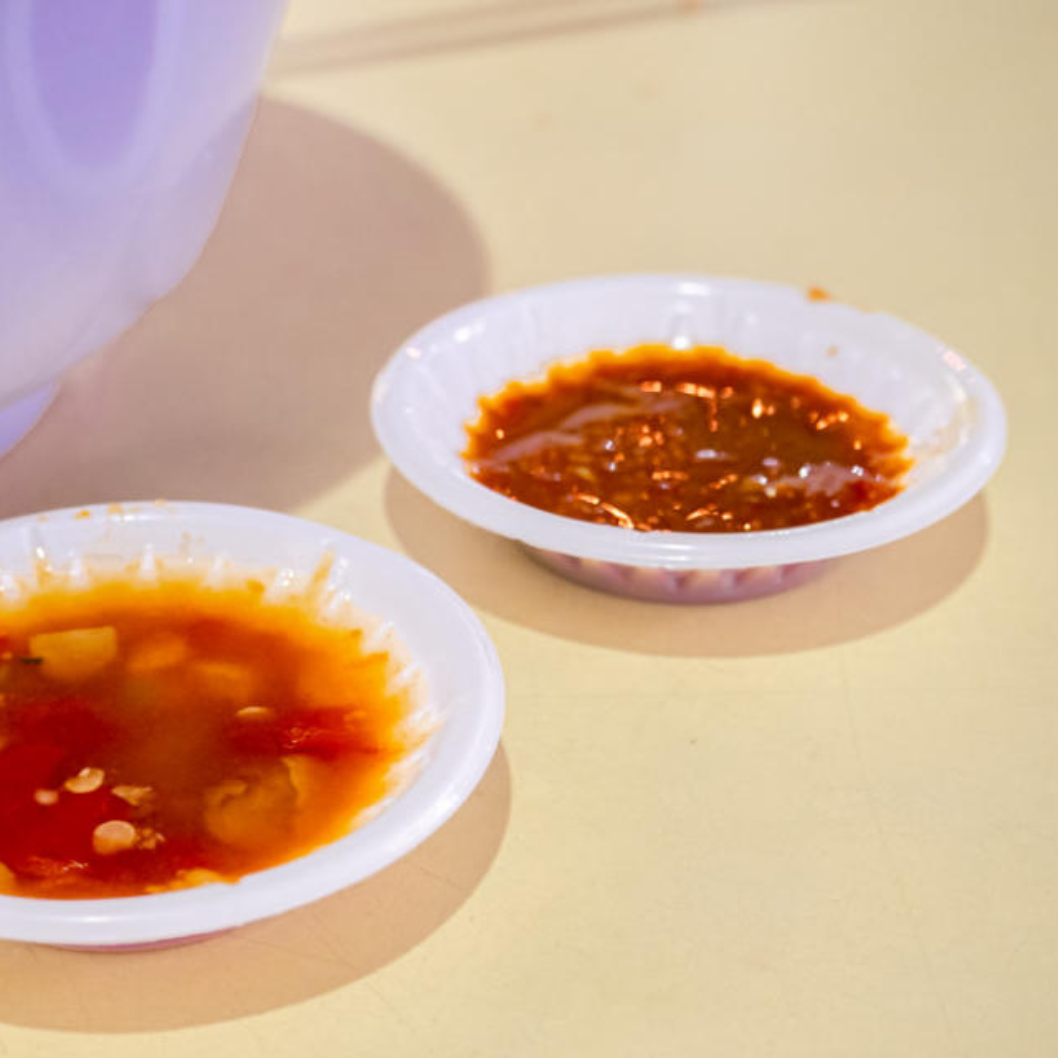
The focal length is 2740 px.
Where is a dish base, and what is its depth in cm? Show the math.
Pixel: (676, 577)
Opposite edges: (524, 551), (819, 574)
Apparent span = √((819 - 524)² + (574 - 551)²) = 296 px
Physical span ≈ 3.8 cm
Depth = focal length · physical span / apparent span = 2740 · 3.8 / 296 = 35.2 cm
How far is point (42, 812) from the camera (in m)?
0.30
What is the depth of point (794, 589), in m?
0.36
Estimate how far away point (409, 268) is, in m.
0.46
